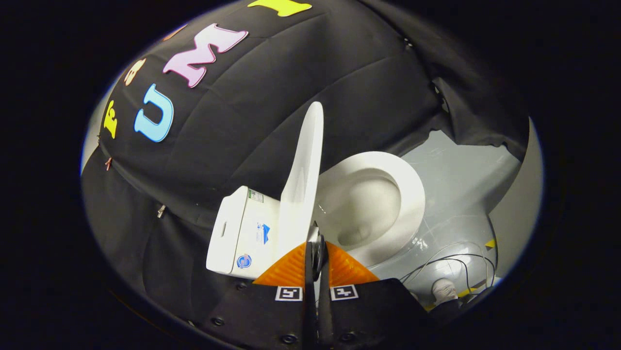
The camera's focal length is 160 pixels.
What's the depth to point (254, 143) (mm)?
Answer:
667mm
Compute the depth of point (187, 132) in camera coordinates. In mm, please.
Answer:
501mm
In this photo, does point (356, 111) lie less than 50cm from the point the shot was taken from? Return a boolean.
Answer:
false
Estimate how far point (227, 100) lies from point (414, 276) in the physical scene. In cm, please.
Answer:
111.8cm
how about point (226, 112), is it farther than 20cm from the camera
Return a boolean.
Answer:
true
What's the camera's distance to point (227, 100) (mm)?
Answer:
483mm
